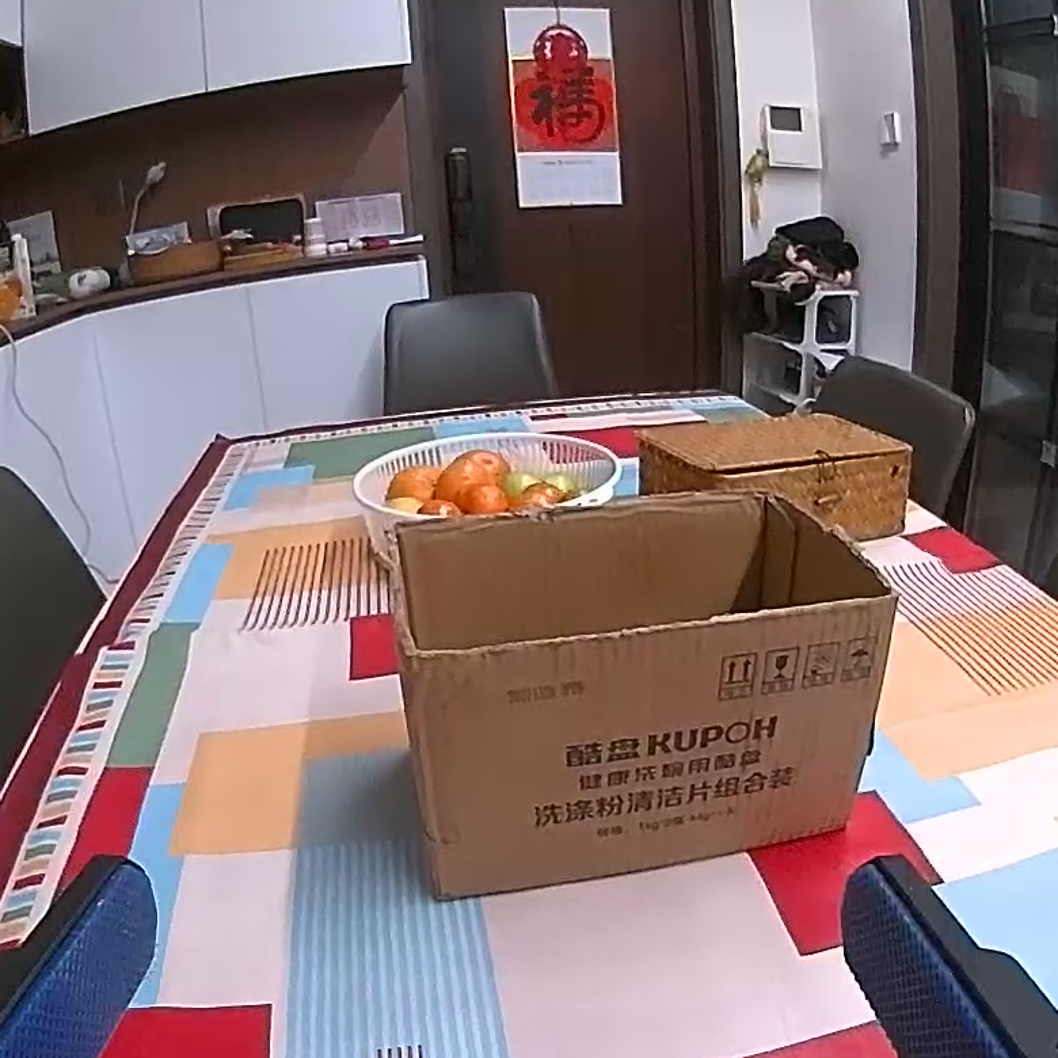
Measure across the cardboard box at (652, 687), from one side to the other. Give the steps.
Real size ~ 20.7 cm
Edge pixels: (632, 500), (672, 863)
Apparent size = sqrt((672 - 632)**2 + (863 - 500)**2) = 365 px
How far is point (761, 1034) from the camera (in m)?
0.326
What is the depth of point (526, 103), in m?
2.216
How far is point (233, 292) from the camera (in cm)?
194.0
